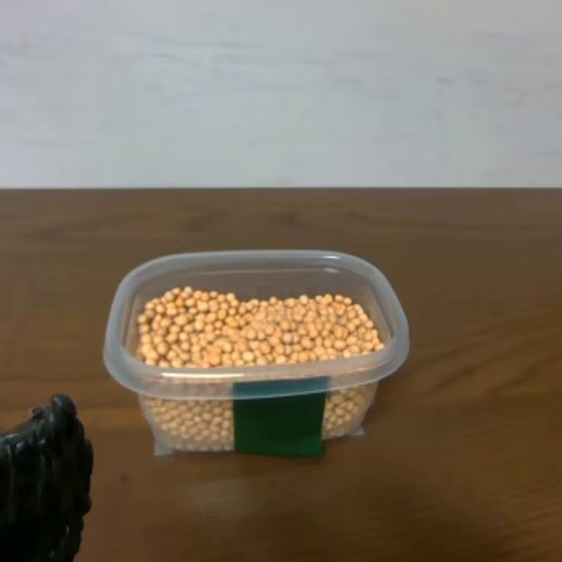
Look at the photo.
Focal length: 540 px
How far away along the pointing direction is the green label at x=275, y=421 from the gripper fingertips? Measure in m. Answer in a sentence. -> In the gripper's forward direction, the gap from the tips to the green label at x=275, y=421 measures 0.142m.
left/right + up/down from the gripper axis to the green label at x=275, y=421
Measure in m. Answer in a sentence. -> The in-plane displacement from the gripper axis to the green label at x=275, y=421 amounts to 0.035m to the left and 0.116m down.
